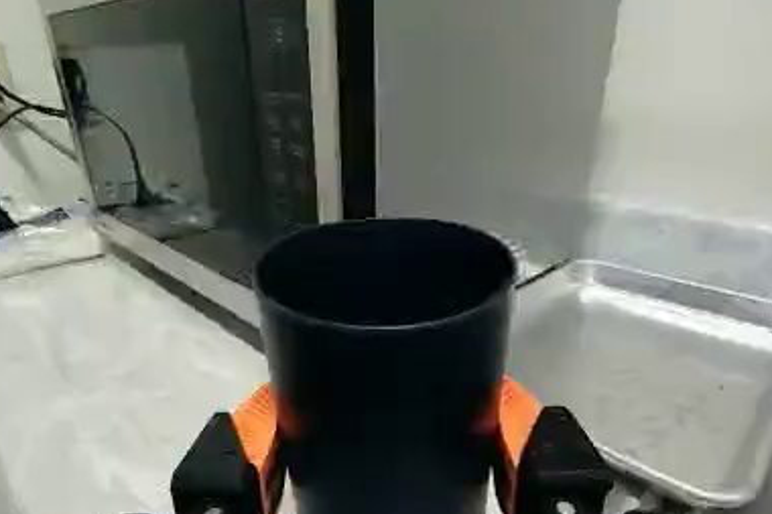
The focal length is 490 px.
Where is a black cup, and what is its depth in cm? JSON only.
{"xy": [395, 488], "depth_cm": 13.3}
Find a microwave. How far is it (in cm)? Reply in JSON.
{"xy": [480, 59], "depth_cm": 34.2}
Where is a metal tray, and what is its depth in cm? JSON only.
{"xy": [663, 366], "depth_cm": 43.2}
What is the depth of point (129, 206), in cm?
55.3
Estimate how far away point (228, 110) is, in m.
0.34
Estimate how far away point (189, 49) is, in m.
0.35
